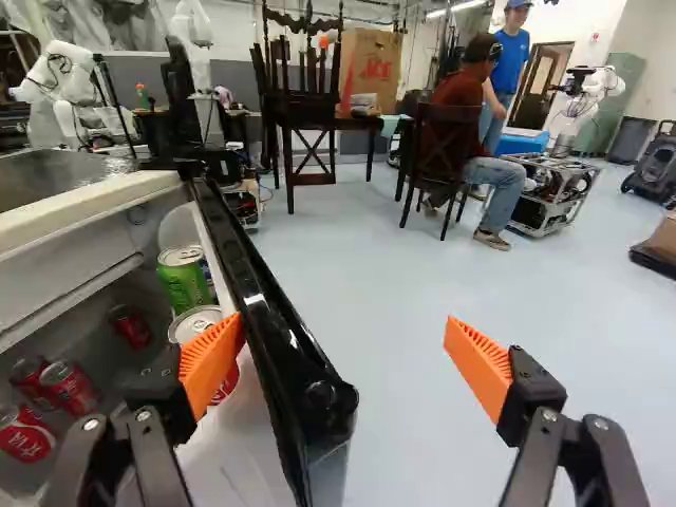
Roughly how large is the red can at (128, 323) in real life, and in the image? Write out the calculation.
Actual size ≈ 10.6 cm
Edge pixels: (113, 308), (148, 343)
Size in the image = √((148 - 113)² + (343 - 308)²) = 49 px
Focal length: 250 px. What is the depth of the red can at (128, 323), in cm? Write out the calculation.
Depth = focal length × actual size / size in the image = 250 × 10.6 / 49 = 54.1 cm
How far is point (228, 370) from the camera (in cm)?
15.5
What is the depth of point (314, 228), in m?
2.007
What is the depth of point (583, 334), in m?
1.240
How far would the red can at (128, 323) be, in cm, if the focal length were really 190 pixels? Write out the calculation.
Depth = focal length × actual size / size in the image = 190 × 10.6 / 49 = 41.1 cm
